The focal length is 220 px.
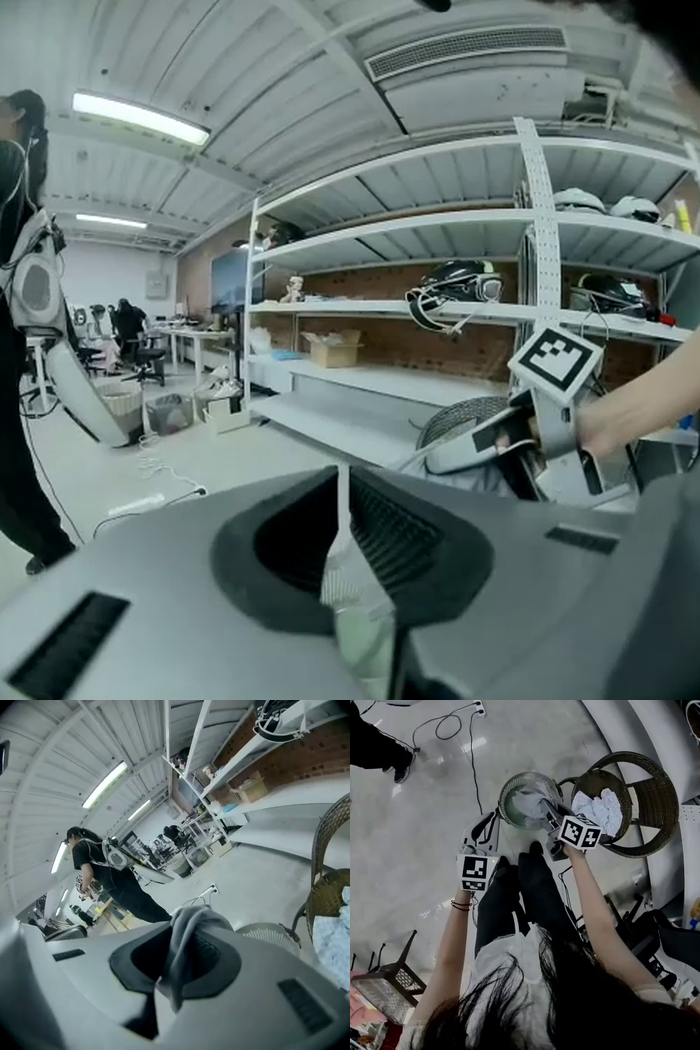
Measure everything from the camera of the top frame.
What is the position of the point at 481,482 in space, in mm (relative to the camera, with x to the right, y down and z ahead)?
(129, 129, 180)

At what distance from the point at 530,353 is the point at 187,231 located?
209.65 inches

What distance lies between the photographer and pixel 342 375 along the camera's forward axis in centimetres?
134.3

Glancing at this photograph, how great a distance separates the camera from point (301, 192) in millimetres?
1410

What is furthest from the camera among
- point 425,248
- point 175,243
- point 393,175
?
point 175,243

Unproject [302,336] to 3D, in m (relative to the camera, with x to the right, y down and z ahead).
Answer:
(-0.500, -0.142, 2.320)

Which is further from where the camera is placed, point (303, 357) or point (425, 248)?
point (303, 357)

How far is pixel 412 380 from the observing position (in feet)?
4.237

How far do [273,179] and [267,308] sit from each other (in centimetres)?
232.4

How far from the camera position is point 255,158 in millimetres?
2124

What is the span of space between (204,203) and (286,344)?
119.52 inches

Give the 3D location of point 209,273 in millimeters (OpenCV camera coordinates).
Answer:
(-2555, -1426, 3558)

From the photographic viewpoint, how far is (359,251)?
150.9 centimetres

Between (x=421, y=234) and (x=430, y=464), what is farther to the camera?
(x=421, y=234)

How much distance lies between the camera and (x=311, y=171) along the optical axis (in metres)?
2.034

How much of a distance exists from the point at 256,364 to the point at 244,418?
3.698 feet

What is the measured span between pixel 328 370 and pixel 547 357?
1312 millimetres

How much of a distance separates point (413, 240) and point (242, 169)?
8.782 feet

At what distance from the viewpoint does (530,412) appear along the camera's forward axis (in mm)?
167

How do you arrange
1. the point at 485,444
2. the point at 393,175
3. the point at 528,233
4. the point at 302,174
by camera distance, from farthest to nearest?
1. the point at 302,174
2. the point at 393,175
3. the point at 528,233
4. the point at 485,444

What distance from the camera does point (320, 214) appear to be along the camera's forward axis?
1.782 m

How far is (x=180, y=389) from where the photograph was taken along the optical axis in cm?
249.4

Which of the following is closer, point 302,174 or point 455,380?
point 455,380
